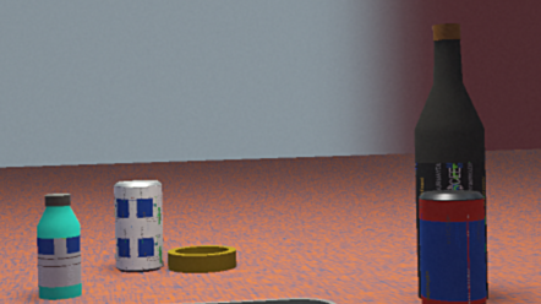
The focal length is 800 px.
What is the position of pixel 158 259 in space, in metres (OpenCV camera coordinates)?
(-0.155, 0.148, 1.108)

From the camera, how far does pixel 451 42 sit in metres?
0.87

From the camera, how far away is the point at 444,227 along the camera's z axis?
2.138ft

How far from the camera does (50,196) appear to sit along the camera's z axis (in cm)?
93.4

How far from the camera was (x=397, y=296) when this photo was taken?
90.6 cm

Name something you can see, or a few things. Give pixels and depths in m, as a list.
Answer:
- bottle (59, 250): 0.926 m
- can (453, 273): 0.651 m

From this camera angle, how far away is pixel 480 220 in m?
0.66

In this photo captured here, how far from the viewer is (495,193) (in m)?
2.23

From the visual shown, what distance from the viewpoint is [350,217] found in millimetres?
1710

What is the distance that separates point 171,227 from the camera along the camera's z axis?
1.61 meters

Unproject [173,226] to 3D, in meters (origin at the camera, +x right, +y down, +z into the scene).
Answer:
(-0.198, 0.151, 1.631)
